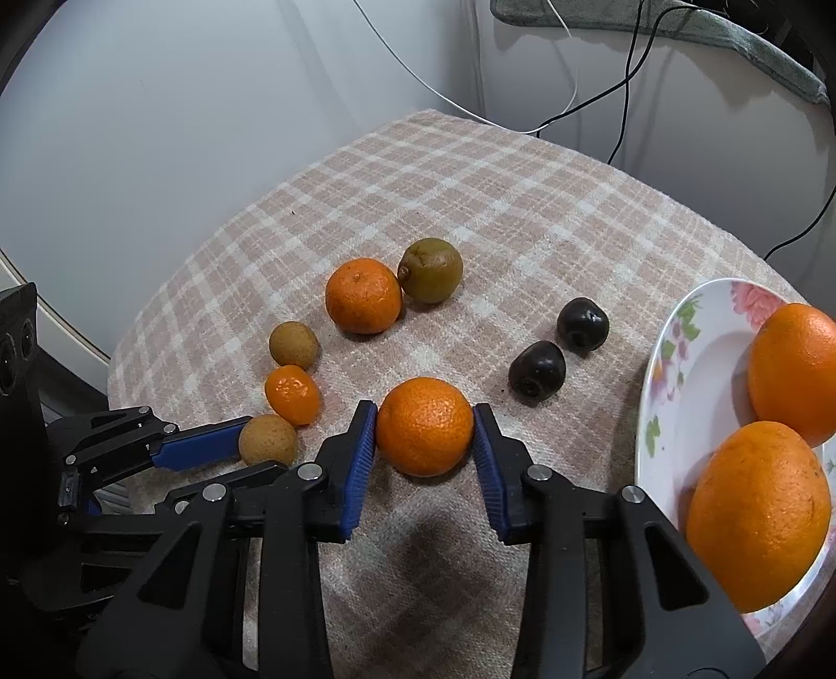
Question: Which way in the image should the brown round fruit at (268, 440) be dragged so it ends up nearer the mandarin at (425, 426), right or left?
Answer: right

Question: After turning the image a quarter turn counterclockwise, would the brown round fruit at (268, 440) sit below or above the mandarin at (425, 426)?
Answer: below

